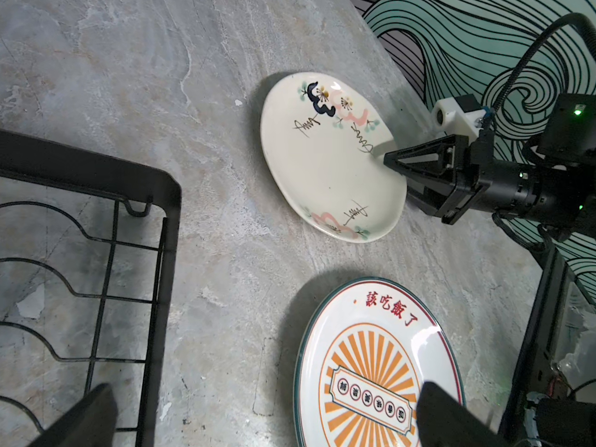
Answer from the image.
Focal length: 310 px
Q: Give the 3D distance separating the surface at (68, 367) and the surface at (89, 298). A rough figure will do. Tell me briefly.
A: ~4 cm
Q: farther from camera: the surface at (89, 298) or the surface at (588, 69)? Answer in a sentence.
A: The surface at (588, 69) sits farther back.
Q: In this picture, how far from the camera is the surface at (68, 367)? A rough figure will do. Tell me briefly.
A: 19 cm, roughly.
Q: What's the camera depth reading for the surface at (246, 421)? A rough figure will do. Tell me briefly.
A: Roughly 24 cm from the viewpoint.
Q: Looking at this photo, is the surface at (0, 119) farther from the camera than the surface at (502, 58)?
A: no
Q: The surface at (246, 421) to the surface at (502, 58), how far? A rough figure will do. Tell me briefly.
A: Estimated: 58 cm.
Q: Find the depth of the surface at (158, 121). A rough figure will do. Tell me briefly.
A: 27 cm, roughly.
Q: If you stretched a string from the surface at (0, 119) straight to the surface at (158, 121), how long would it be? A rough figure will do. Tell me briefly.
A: Roughly 11 cm.
